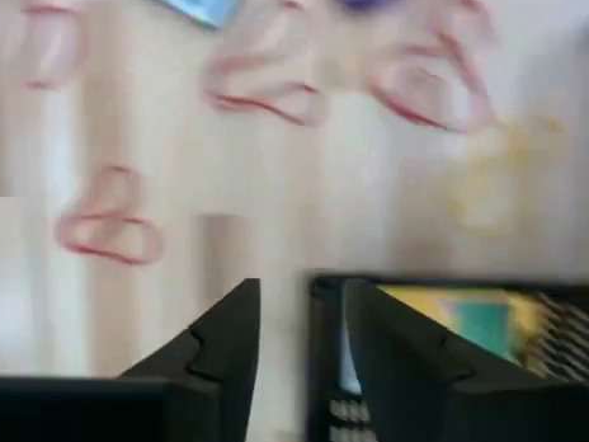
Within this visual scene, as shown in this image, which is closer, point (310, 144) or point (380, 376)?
point (380, 376)

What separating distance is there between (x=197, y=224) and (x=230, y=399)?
0.756ft

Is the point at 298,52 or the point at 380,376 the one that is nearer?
the point at 380,376

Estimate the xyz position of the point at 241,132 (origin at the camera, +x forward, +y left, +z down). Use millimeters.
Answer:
(277, 36, -60)

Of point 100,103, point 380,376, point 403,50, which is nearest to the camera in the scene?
point 380,376

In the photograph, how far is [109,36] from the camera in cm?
27.9

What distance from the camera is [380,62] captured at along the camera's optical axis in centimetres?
26.5

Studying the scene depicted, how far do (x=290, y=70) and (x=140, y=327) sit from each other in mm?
211

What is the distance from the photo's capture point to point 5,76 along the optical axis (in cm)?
28.9

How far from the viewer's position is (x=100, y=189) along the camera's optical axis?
290 millimetres

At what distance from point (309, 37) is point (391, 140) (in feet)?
0.279

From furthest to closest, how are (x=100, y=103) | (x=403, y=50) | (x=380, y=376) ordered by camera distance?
(x=100, y=103)
(x=403, y=50)
(x=380, y=376)

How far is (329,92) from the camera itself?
0.270m

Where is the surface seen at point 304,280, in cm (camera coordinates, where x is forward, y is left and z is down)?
(28.3, -0.6, 4.0)

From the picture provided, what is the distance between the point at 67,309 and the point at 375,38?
29.2cm

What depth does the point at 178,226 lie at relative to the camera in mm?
288

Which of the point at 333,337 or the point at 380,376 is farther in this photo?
the point at 333,337

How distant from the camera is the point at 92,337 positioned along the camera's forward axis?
30.3cm

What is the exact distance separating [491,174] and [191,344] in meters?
0.247

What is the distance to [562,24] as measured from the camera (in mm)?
254

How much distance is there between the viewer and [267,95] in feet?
0.897

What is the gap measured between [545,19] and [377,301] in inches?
9.84

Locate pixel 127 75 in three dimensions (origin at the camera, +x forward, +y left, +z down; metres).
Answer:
(0.281, 0.117, -0.102)
